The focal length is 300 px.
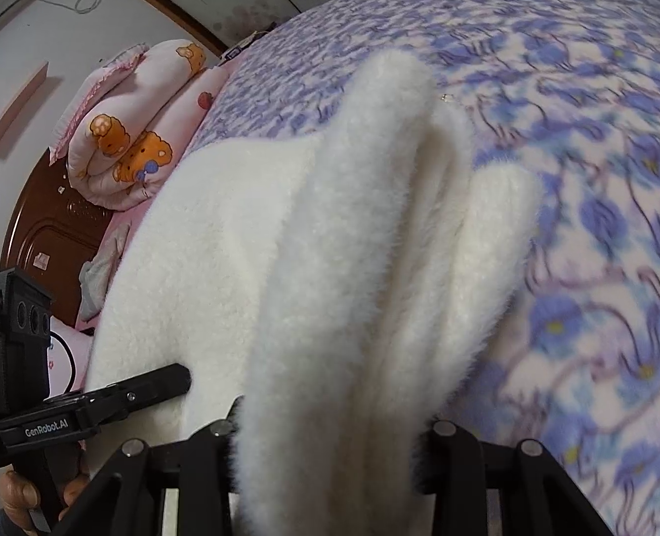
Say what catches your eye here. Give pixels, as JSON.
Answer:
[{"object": "bed", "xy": [627, 227]}]

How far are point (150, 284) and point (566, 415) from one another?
0.294 meters

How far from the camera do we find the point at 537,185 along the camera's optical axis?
0.105 metres

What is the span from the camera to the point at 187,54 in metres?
0.839

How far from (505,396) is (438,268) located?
117 mm

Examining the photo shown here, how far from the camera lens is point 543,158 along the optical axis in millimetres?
192

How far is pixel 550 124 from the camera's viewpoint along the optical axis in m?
0.195

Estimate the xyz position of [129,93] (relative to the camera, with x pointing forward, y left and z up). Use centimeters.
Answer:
(67.6, 62.0, 56.1)

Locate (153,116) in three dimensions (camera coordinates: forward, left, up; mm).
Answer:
(796, 584, 517)

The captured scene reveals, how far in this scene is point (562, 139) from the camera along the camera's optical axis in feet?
0.602

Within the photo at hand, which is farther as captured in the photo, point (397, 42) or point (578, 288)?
point (397, 42)

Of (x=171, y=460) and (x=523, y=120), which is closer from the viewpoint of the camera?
(x=171, y=460)

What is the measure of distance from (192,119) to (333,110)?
0.729 meters

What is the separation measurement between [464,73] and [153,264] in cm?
38.9

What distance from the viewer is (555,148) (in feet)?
0.611

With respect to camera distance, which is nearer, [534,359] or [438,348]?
[438,348]

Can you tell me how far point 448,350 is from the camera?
10.0cm

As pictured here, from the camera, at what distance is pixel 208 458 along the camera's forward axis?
0.212 feet
